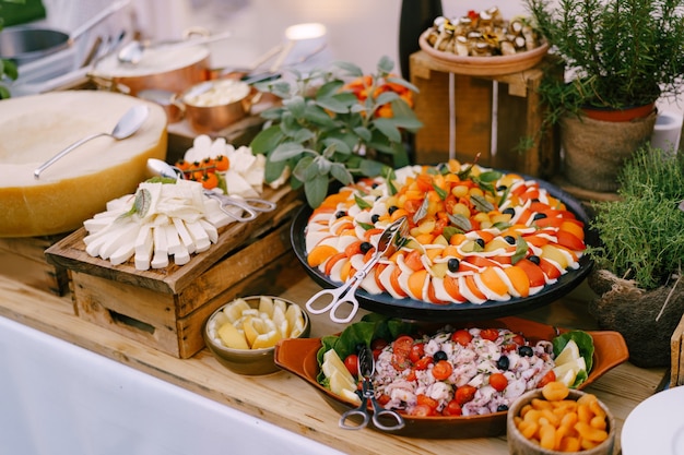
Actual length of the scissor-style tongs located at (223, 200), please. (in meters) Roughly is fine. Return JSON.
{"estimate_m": 0.2}
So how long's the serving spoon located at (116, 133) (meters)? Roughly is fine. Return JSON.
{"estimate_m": 0.2}
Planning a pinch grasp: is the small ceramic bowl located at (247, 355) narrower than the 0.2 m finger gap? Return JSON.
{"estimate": true}
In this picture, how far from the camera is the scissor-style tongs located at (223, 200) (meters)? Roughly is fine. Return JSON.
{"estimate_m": 2.0}
